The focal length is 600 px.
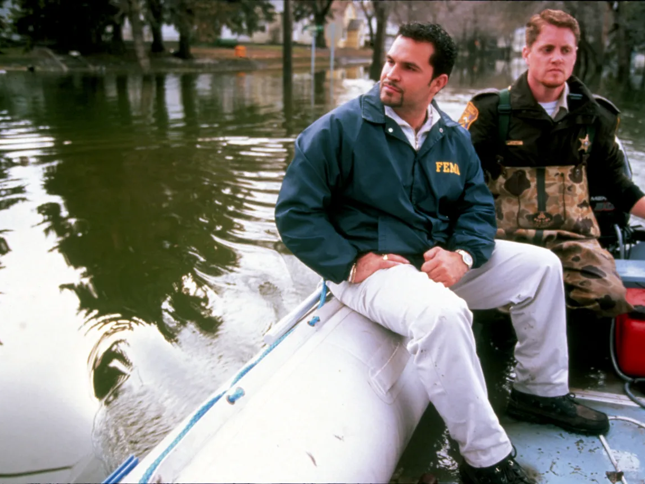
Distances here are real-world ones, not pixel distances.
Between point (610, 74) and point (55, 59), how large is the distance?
31.8 m

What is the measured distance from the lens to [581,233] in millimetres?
3456

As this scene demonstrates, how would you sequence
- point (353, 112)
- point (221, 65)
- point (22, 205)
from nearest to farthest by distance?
point (353, 112), point (22, 205), point (221, 65)

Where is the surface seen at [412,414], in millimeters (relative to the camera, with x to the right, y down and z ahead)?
(368, 700, 2416)

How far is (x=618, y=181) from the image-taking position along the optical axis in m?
3.59

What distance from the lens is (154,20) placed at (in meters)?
29.3

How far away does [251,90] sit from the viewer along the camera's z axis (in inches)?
823

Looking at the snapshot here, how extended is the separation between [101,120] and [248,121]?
3.17 metres

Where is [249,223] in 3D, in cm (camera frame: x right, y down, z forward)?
(-82, -21, 674)

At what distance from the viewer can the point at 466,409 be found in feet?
7.07

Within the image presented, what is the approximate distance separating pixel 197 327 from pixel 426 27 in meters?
2.76

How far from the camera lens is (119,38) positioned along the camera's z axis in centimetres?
3215

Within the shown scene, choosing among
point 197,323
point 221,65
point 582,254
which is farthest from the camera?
point 221,65

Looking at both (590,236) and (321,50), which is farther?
(321,50)

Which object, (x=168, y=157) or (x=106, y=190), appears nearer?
(x=106, y=190)

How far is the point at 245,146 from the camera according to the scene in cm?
1083

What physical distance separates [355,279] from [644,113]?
1725 cm

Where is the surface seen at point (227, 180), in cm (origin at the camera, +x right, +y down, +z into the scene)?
(-135, -87, 847)

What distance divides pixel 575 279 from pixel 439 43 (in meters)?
1.49

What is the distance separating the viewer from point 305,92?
20504mm

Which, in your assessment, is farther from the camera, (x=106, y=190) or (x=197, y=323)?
(x=106, y=190)

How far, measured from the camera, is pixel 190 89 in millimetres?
20555

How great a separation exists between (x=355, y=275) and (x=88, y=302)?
3.02 m
